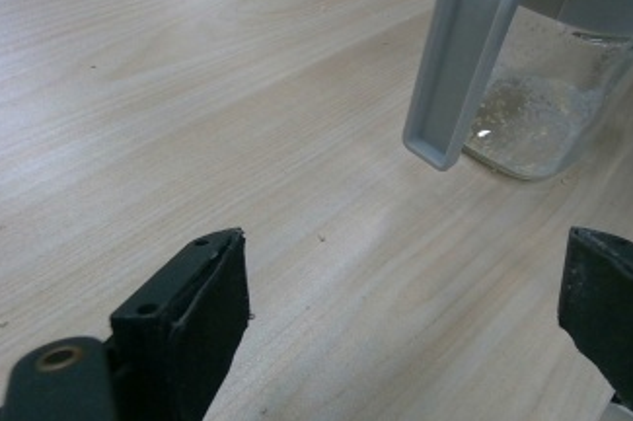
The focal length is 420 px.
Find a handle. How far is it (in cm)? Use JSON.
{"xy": [474, 10], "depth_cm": 11.7}
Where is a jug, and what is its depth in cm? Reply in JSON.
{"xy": [534, 55], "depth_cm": 14.3}
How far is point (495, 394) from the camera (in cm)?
12.9
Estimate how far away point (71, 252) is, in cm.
14.3
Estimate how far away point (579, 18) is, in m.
0.126
